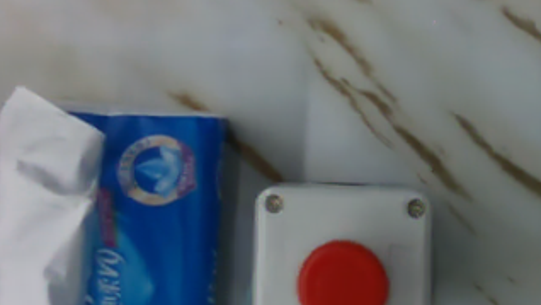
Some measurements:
Input: Give me the difference in range between the point at (230, 48) and the point at (22, 241), the first being farther.
1) 7.2 in 2) 4.0 in 3) 12.8 in 4) 2.3 in
Output: 4) 2.3 in
Input: Compute the depth of the point at (33, 19) in camera coordinates.
1) 15.4 in 2) 10.3 in
Output: 1) 15.4 in
Input: I want to know how far the point at (230, 48) is from the point at (366, 157).
1) 3.4 in 2) 5.5 in 3) 2.1 in
Output: 1) 3.4 in
Input: Is the point at (193, 97) more than 20 in from where the picture was taken?
1) Yes 2) No
Output: 2) No
Input: What distance separates the point at (22, 241) from the point at (33, 19)?
1) 4.8 in 2) 2.6 in
Output: 1) 4.8 in
Input: What's the distance to the point at (475, 239) from the camera position?
1) 6.8 in 2) 14.8 in
Output: 2) 14.8 in
